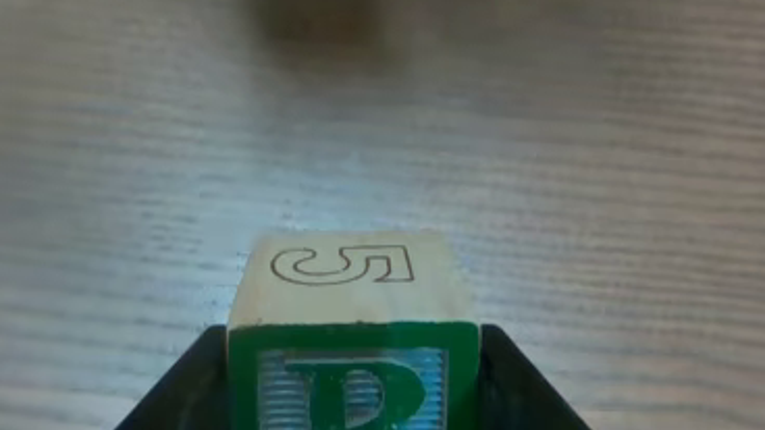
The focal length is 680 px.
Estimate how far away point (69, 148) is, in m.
0.17
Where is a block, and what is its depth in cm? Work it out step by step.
Position in the image: (352, 333)
Edge pixels: (229, 366), (477, 366)
Apparent span = 477 − 229 = 248 px
Actual span ≈ 2.8 cm
Depth = focal length × actual span / apparent span = 680 × 2.8 / 248 = 7.7 cm
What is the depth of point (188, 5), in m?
0.17
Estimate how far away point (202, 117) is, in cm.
17.3
